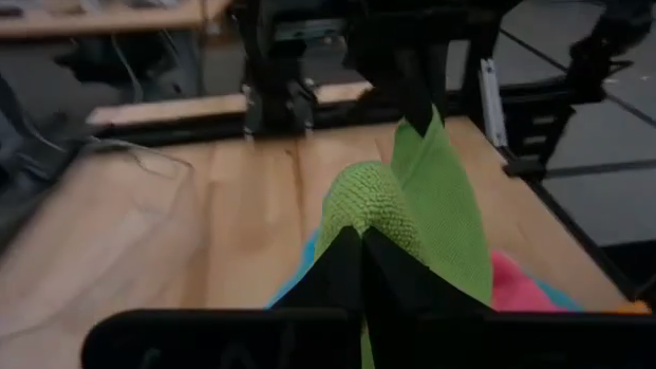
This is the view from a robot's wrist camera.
Question: How far away does the spot at pixel (388, 246) sit from the point where this was shot (cm)? Answer in a sentence.
Answer: The spot at pixel (388, 246) sits about 8.8 centimeters away.

Question: How far away does the spot at pixel (468, 213) sit from the point where this was shot (cm)? Answer in a sentence.
Answer: The spot at pixel (468, 213) sits about 20.5 centimeters away.

Question: How far away does the spot at pixel (50, 178) sit from the point where this was shot (cm)? Answer in a sentence.
Answer: The spot at pixel (50, 178) sits about 55.7 centimeters away.

